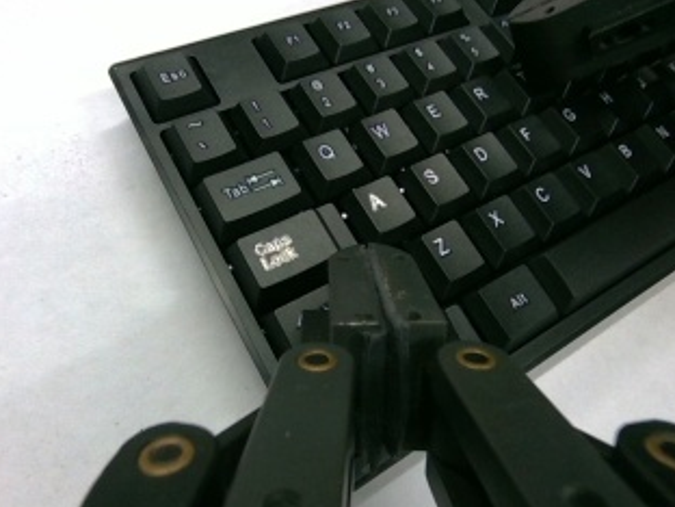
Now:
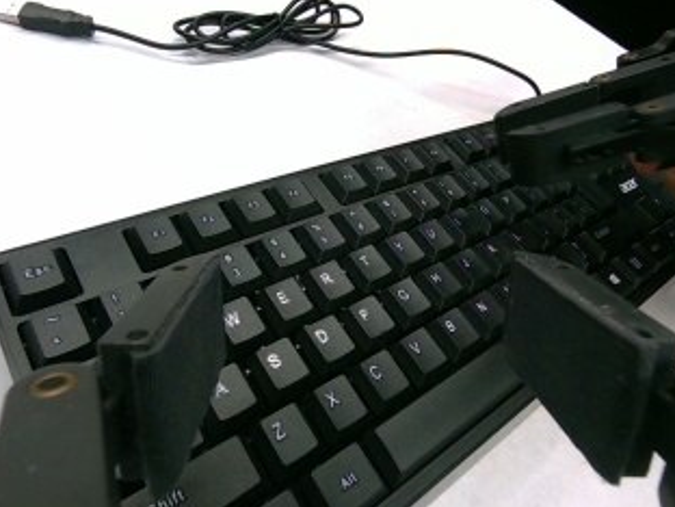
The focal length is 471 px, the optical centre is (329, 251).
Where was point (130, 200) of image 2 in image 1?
[249, 20]
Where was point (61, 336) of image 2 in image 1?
[207, 142]
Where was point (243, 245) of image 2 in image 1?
[385, 57]
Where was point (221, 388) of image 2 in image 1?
[378, 201]
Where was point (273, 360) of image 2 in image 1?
[430, 176]
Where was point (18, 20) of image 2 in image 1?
out of view
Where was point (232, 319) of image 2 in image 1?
[381, 131]
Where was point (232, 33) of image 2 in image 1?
out of view
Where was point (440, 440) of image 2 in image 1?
[617, 270]
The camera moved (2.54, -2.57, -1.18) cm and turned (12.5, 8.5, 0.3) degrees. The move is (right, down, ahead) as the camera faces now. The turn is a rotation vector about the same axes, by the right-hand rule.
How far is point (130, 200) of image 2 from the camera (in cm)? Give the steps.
Same point in image 1: (249, 20)
Lens distortion: small
With the camera's turn undone = (249, 20) rotated by (-12.5, -8.5, -0.3) degrees = (183, 132)
Shift in y = 132 − 200 = -68 px
Pixels from centre = 132 − 251 = -119 px
Depth = (focal length × move down − pixels from centre × move ahead) ÷ shift = (471 × (-2.57) − (-119) × (-1.18)) ÷ (-68) = (-1210.47 − 140.42) ÷ (-68) = -1350.89 ÷ (-68) = 19.9 cm
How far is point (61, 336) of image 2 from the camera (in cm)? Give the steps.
Same point in image 1: (207, 142)
Lens distortion: small
With the camera's turn undone = (207, 142) rotated by (-12.5, -8.5, -0.3) degrees = (133, 245)
Shift in y = 245 − 336 = -91 px
Pixels from centre = 245 − 251 = -6 px
Depth = (focal length × move down − pixels from centre × move ahead) ÷ shift = (471 × (-2.57) − (-6) × (-1.18)) ÷ (-91) = (-1210.47 − 7.08) ÷ (-91) = -1217.55 ÷ (-91) = 13.4 cm
